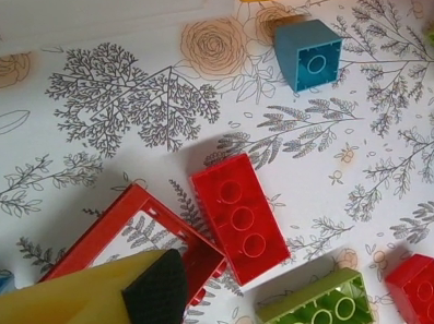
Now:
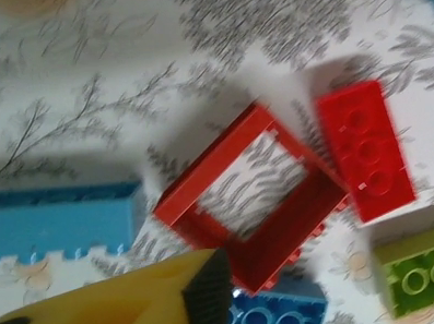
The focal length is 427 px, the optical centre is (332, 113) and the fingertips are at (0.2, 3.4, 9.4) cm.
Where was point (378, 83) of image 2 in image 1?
[249, 156]
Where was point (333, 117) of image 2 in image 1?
[207, 190]
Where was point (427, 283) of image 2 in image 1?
out of view
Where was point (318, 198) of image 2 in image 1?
[198, 268]
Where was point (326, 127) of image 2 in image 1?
[201, 200]
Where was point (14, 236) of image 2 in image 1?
out of view
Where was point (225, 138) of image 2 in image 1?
[102, 220]
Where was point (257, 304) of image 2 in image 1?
out of view
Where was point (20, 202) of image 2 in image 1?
out of view
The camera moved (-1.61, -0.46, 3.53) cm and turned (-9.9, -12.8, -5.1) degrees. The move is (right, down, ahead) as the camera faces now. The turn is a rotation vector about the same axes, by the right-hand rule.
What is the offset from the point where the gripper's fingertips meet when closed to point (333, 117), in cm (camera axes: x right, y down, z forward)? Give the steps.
Match in image 1: (207, 190)
Lens distortion: small
Corrected for the turn = (207, 190) rotated by (9.9, 12.8, 5.1) degrees = (304, 107)
Shift in x = 304 - 333 = -29 px
Pixels from centre = 304 - 332 = -28 px
Depth = (focal length * move right - pixels from centre * move ahead) / shift = (427 * (-1.61) - (-28) * 3.53) / (-29) = (-687.47 - (-98.84)) / (-29) = -588.63 / (-29) = 20.3 cm
Right of the camera = (x - centre x) * depth / focal length = (333 - 332) * 20.3 / 427 = 0.0 cm
Down from the camera = (y - centre y) * depth / focal length = (117 - 113) * 20.3 / 427 = 0.2 cm
From the fingertips = (right, down, depth) - fingertips = (0.0, 0.2, 20.3) - (0.2, 3.4, 9.4) = (-0.2, -3.2, 10.9) cm
Between the fingers? no
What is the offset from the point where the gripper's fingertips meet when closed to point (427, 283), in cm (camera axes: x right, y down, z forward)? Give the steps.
Match in image 1: out of view, so can't triangulate
Depth by eye: about 21.8 cm
Right of the camera = (x - centre x) * depth / focal length = (427 - 332) * 21.8 / 427 = 4.9 cm
Down from the camera = (y - centre y) * depth / focal length = (283 - 113) * 21.8 / 427 = 8.7 cm
From the fingertips = (right, down, depth) - fingertips = (4.9, 8.7, 21.8) - (0.2, 3.4, 9.4) = (4.7, 5.3, 12.4) cm
Between the fingers? no
